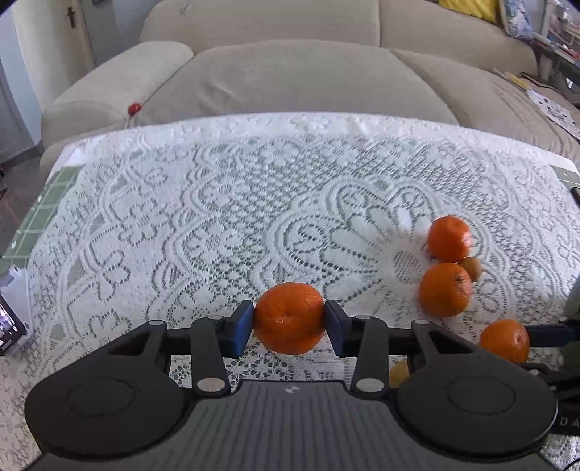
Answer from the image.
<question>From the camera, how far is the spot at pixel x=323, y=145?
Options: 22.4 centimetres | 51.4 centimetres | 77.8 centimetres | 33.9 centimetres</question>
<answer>33.9 centimetres</answer>
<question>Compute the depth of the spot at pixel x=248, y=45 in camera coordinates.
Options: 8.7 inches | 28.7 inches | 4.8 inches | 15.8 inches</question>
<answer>28.7 inches</answer>
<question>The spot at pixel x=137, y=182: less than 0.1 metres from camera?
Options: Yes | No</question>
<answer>No</answer>
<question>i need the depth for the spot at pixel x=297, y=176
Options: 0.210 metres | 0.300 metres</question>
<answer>0.300 metres</answer>
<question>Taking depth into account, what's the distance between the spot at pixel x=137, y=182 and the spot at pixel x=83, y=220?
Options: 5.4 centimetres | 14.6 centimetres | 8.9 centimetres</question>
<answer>8.9 centimetres</answer>
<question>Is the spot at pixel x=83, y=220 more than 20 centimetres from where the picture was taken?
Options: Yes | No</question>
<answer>Yes</answer>
